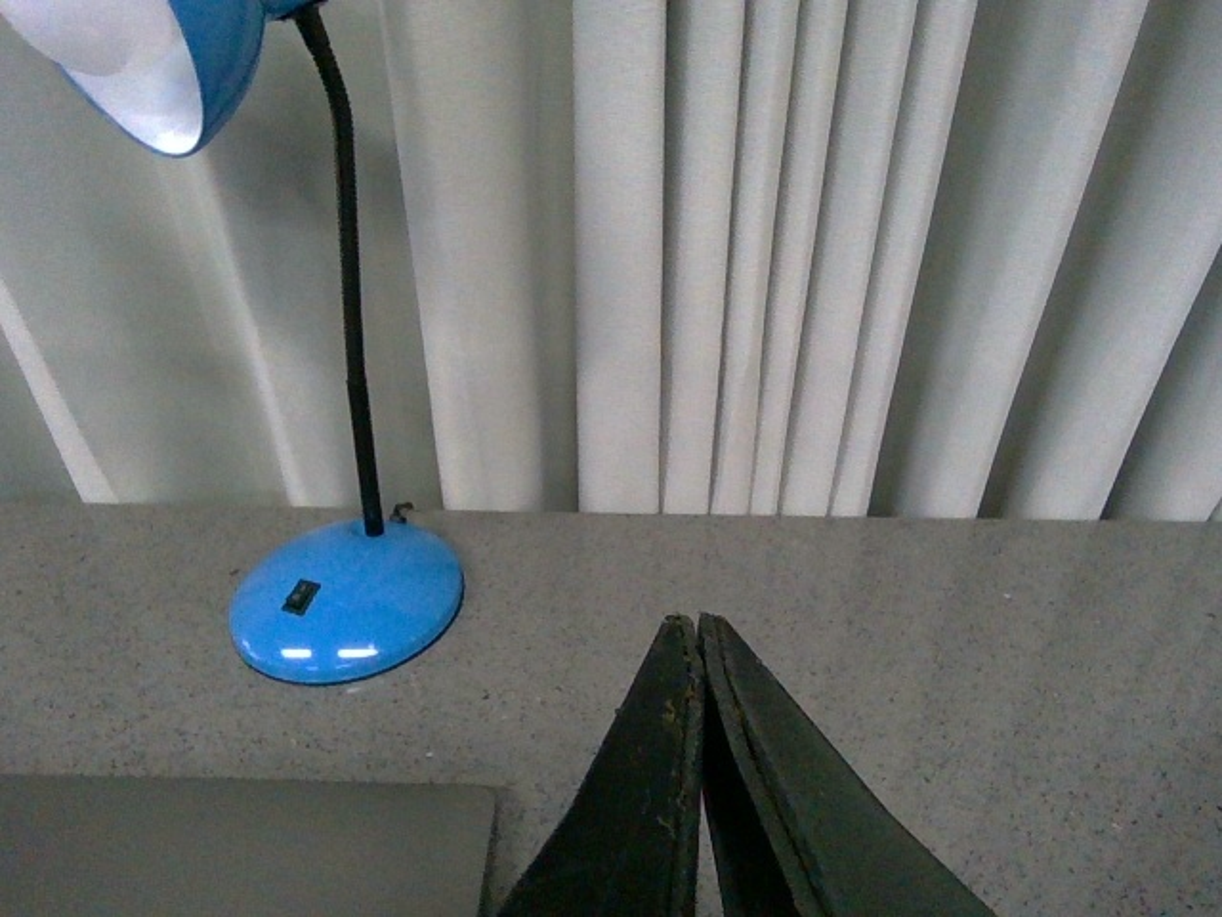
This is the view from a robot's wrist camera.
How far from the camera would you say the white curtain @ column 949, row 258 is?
I'd say 47.0 centimetres.

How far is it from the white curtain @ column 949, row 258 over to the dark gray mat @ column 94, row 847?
approx 54.4 centimetres

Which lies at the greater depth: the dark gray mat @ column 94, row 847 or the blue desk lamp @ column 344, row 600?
The blue desk lamp is deeper.

